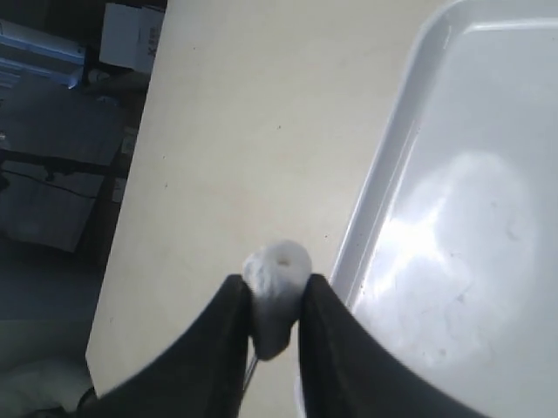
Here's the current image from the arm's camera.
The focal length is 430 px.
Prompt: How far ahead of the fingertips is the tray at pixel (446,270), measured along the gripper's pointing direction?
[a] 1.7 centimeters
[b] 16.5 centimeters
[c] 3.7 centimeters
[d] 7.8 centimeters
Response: d

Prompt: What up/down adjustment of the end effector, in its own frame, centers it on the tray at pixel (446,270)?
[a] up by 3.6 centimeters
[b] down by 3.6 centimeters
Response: b

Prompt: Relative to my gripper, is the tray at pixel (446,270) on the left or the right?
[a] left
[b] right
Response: b

